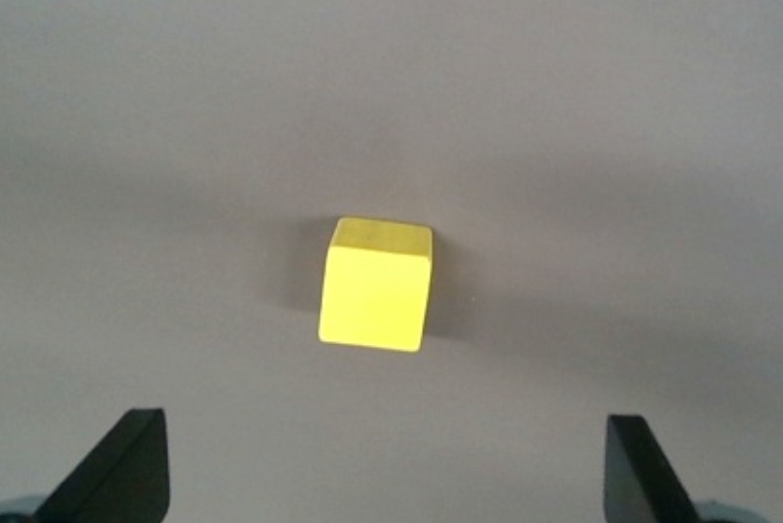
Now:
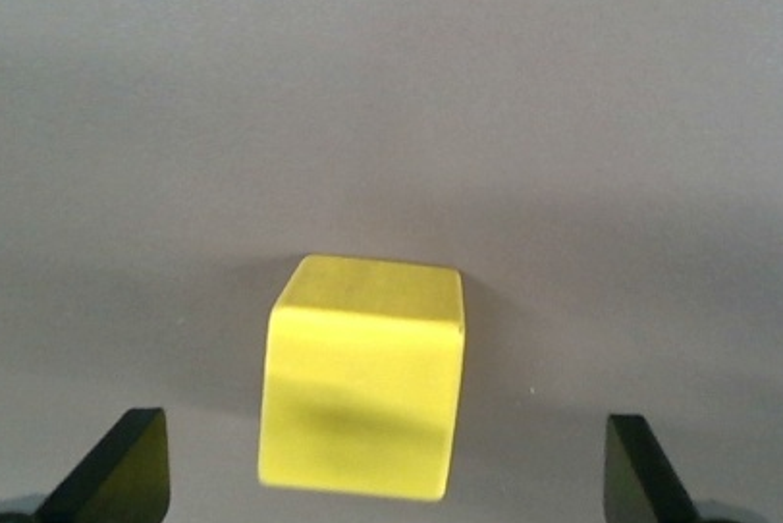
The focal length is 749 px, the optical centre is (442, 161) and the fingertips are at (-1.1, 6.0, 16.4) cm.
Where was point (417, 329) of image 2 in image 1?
[408, 260]
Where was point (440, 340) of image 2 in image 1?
[419, 266]
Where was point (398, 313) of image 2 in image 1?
[397, 251]
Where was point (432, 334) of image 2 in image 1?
[416, 263]
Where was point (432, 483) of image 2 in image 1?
[412, 343]
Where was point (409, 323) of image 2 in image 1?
[403, 256]
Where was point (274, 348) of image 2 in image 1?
[330, 268]
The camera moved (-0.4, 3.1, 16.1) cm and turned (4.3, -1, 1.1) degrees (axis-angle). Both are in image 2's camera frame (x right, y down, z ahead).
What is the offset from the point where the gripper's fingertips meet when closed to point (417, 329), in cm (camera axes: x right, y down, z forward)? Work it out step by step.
In image 1: (408, 260)
Lens distortion: small
With the camera's turn undone = (408, 260) rotated by (-4.3, 1, -1.1) degrees = (423, 318)
Parallax in y = 318 − 329 = -11 px
Pixels from centre = 318 − 161 = 157 px
Depth = (focal length × move down − pixels from centre × move ahead) ÷ parallax = (749 × 3.1 − 157 × 16.1) ÷ (-11) = (2321.9 − 2527.7) ÷ (-11) = -205.8 ÷ (-11) = 18.7 cm
Right of the camera = (x − centre x) × depth ÷ focal length = (417 − 442) × 18.7 ÷ 749 = -0.6 cm
Down from the camera = (y − centre y) × depth ÷ focal length = (329 − 161) × 18.7 ÷ 749 = 4.2 cm
From the fingertips = (right, down, depth) − fingertips = (-0.6, 4.2, 18.7) − (-1.1, 6.0, 16.4) = (0.5, -1.8, 2.3) cm
Between the fingers? no
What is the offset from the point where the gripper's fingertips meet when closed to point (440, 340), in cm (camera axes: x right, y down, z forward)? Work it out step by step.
In image 1: (419, 266)
Lens distortion: small
With the camera's turn undone = (419, 266) rotated by (-4.3, 1, -1.1) degrees = (434, 324)
Parallax in y = 324 − 340 = -16 px
Pixels from centre = 324 − 161 = 163 px
Depth = (focal length × move down − pixels from centre × move ahead) ÷ parallax = (749 × 3.1 − 163 × 16.1) ÷ (-16) = (2321.9 − 2624.3) ÷ (-16) = -302.4 ÷ (-16) = 18.9 cm
Right of the camera = (x − centre x) × depth ÷ focal length = (440 − 442) × 18.9 ÷ 749 = -0.1 cm
Down from the camera = (y − centre y) × depth ÷ focal length = (340 − 161) × 18.9 ÷ 749 = 4.5 cm
From the fingertips = (right, down, depth) − fingertips = (-0.1, 4.5, 18.9) − (-1.1, 6.0, 16.4) = (1.0, -1.5, 2.5) cm
Between the fingers? no
